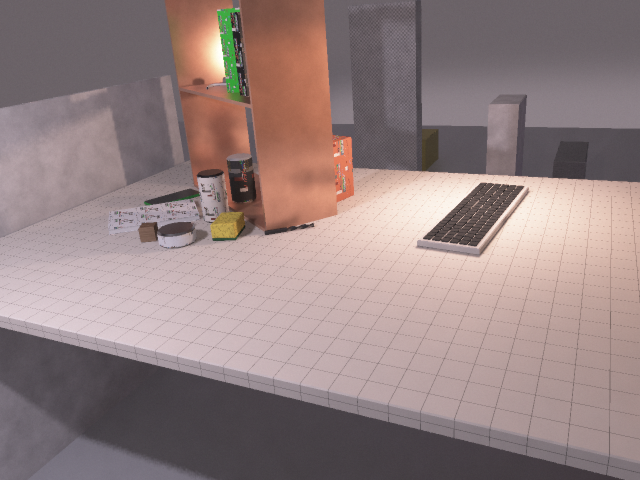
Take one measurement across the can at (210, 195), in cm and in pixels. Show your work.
Real span ≈ 6.5 cm
Endpoints: (200, 197), (226, 193)
Span in the image = √((226 − 200)² + (197 − 193)²) = 26 px
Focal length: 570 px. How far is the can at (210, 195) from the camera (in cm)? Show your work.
Distance from the camera = focal length × real span / span in the image = 570 × 6.5 / 26 = 142.5 cm
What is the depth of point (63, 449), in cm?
172.2
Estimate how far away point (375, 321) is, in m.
0.920
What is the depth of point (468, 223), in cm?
124.2
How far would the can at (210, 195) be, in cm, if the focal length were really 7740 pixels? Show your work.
Distance from the camera = focal length × real span / span in the image = 7740 × 6.5 / 26 = 1935.0 cm
